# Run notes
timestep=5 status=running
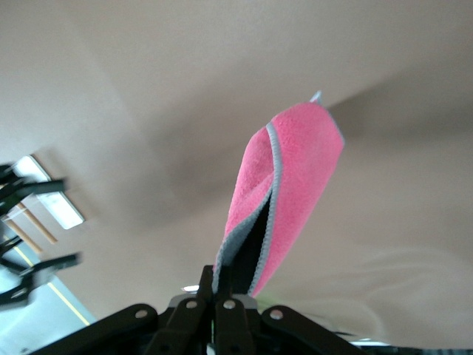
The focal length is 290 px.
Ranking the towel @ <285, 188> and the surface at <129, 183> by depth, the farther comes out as the surface at <129, 183>.
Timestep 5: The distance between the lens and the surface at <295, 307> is 748 mm.
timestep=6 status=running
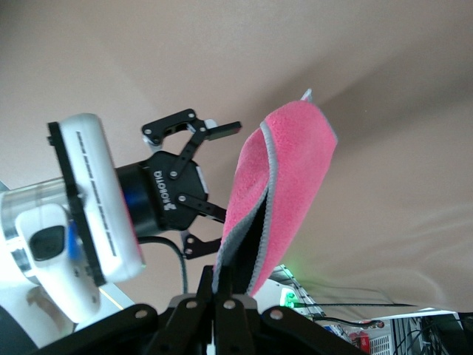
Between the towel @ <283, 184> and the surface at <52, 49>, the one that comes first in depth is the towel @ <283, 184>.
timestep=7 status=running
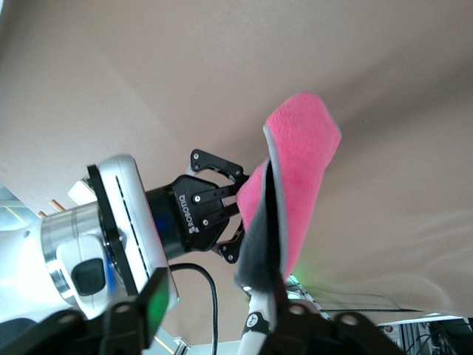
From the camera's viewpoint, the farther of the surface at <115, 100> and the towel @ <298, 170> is the surface at <115, 100>.
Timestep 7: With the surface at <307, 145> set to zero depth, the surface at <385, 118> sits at 298 mm.
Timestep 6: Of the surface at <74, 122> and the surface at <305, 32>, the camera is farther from the surface at <305, 32>.
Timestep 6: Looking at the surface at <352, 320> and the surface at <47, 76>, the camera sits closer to the surface at <47, 76>.
